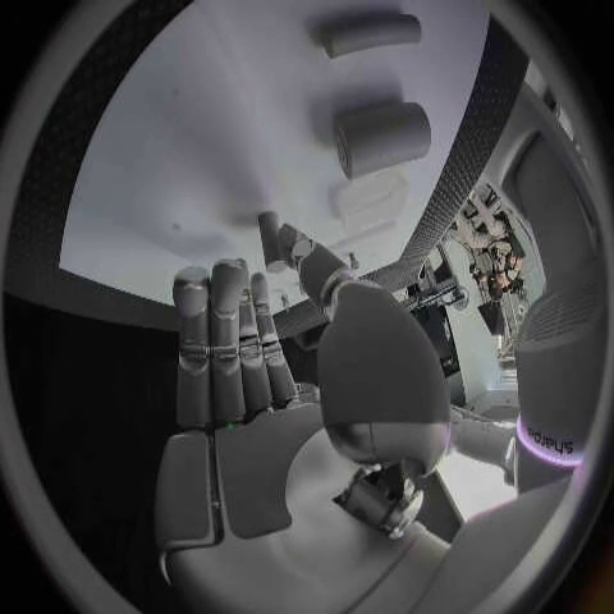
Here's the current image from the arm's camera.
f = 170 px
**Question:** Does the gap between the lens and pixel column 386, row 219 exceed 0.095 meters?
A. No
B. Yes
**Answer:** B.

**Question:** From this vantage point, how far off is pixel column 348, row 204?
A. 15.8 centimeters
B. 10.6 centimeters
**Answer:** A.

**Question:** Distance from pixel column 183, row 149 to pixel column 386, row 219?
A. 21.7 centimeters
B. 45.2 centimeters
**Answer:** A.

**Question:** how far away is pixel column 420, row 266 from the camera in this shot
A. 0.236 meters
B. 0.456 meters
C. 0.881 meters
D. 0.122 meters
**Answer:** B.

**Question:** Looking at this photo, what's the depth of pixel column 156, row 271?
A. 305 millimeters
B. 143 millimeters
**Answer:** B.

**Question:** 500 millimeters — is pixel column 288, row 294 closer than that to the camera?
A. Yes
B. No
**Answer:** A.

